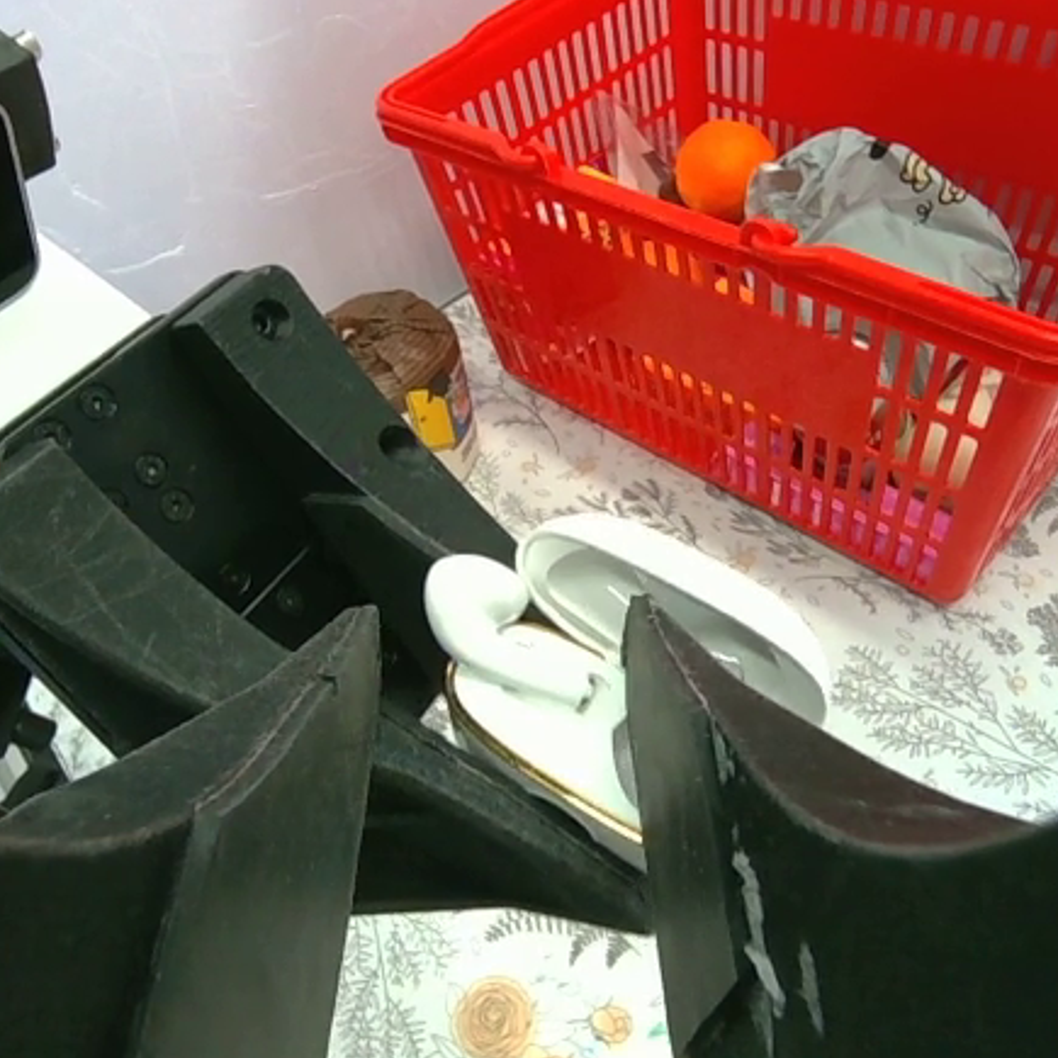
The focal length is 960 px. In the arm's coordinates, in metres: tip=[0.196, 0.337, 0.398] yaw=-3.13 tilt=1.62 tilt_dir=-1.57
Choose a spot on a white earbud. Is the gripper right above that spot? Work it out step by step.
White earbud: pixel (475, 594)
Where the gripper would land: (508, 646)
Gap right in the picture ≈ -0.005 m
Gap up in the picture ≈ 0.009 m
Picture right, in the arm's axes = (cos(yaw), sin(yaw)) = (cos(-3.13), sin(-3.13)) = (-1.000, -0.012)
Picture up, in the arm's axes = (-sin(yaw), cos(yaw)) = (0.012, -1.000)
Move = gap right × picture right + gap up × picture up = -0.005 × (-1.000, -0.012) + 0.009 × (0.012, -1.000) = (0.005, -0.009) m
Target = tip + move = (0.196, 0.337) + (0.005, -0.009) = (0.201, 0.328) m
Distance to move = √(0.005² + (-0.009)²) = 0.010 m
Lined up (within 0.02 m)? 0.010 < 0.02, so yes
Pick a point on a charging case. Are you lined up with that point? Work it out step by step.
Charging case: pixel (584, 563)
Where the gripper would land: (508, 646)
Gap right in the picture ≈ 0.014 m
Gap up in the picture ≈ 0.008 m
Picture right, in the arm's axes = (cos(yaw), sin(yaw)) = (cos(-3.13), sin(-3.13)) = (-1.000, -0.012)
Picture up, in the arm's axes = (-sin(yaw), cos(yaw)) = (0.012, -1.000)
Move = gap right × picture right + gap up × picture up = 0.014 × (-1.000, -0.012) + 0.008 × (0.012, -1.000) = (-0.014, -0.008) m
Target = tip + move = (0.196, 0.337) + (-0.014, -0.008) = (0.182, 0.329) m
Distance to move = √((-0.014)² + (-0.008)²) = 0.016 m
Lined up (within 0.02 m)? 0.016 < 0.02, so yes
